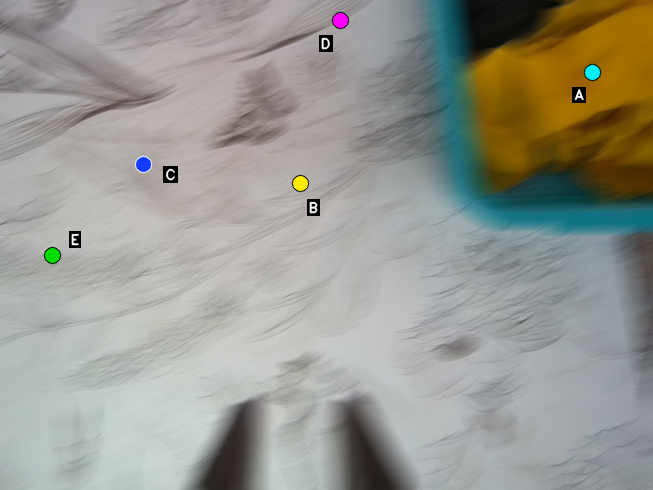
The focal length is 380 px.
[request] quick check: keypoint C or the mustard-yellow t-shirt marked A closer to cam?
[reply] mustard-yellow t-shirt marked A
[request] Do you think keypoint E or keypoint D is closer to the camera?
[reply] keypoint E
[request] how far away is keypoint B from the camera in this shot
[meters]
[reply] 0.366
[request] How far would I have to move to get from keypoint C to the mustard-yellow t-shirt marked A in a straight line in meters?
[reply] 0.384
